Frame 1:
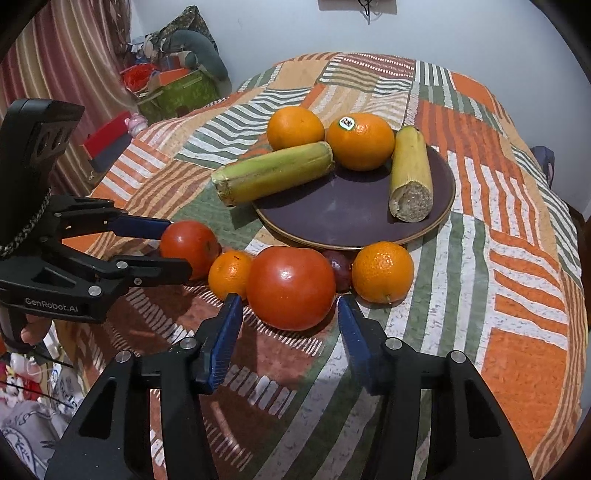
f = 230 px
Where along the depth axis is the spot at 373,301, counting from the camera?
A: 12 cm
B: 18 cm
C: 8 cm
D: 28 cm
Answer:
A
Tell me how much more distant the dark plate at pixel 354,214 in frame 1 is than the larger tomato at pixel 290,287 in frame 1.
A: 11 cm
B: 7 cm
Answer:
B
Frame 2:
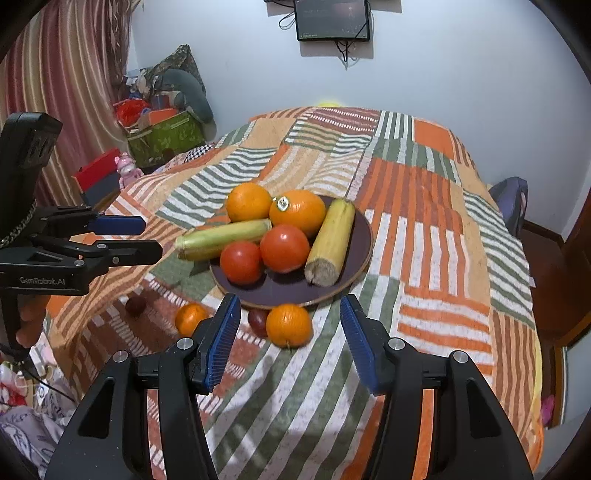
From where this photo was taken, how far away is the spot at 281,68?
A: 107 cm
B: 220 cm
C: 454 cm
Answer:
A
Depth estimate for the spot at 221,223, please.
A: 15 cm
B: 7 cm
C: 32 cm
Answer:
C
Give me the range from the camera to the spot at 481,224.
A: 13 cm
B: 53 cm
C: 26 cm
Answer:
C
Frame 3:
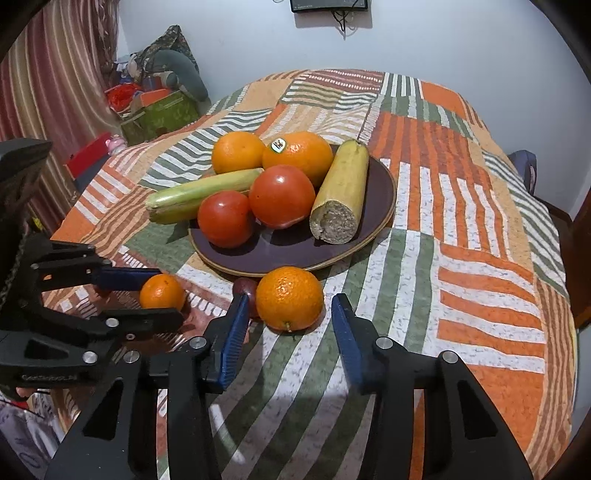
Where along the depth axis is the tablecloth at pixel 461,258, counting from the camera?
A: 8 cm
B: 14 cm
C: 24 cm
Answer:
B
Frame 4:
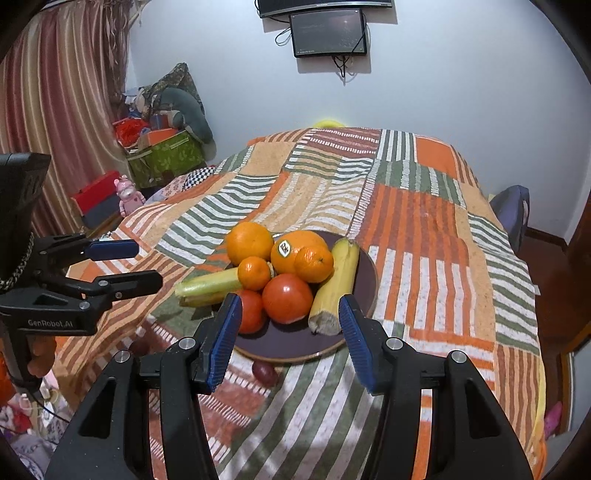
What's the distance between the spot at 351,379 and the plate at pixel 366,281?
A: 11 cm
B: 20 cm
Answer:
A
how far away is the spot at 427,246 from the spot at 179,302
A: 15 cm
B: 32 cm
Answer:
B
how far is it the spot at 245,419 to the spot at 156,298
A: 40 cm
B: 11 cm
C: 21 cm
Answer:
C
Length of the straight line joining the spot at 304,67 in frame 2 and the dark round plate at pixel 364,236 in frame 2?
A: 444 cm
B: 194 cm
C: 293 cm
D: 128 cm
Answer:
D
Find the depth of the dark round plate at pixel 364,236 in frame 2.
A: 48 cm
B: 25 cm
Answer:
B
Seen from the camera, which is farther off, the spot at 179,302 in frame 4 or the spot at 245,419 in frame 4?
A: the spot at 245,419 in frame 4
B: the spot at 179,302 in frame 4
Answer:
B
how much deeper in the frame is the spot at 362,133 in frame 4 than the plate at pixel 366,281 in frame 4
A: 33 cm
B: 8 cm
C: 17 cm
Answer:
A
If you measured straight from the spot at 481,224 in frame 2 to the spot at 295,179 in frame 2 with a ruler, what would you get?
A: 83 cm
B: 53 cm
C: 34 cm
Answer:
C
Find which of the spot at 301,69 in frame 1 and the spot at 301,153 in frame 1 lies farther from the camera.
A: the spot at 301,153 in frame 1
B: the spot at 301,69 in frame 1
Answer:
B
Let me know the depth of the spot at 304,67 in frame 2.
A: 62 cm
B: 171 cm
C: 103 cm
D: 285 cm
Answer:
C
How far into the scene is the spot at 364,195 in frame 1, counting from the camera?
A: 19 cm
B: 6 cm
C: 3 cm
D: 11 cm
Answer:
A
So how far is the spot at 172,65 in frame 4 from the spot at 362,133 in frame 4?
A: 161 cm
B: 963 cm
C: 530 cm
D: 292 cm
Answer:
A
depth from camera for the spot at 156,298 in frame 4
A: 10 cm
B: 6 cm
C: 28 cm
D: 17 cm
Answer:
C
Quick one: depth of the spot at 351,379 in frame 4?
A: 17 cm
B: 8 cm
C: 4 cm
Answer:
A
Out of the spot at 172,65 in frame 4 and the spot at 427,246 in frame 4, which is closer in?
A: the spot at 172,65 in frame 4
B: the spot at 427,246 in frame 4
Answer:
B
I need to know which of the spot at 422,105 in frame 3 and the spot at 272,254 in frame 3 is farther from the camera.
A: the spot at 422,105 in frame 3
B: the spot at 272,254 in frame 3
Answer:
A
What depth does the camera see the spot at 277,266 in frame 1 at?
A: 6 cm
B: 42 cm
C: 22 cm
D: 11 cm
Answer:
D
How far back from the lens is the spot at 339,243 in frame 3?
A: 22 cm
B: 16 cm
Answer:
B
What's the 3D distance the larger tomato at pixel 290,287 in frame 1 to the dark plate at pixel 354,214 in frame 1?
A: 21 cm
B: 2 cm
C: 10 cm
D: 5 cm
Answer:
C
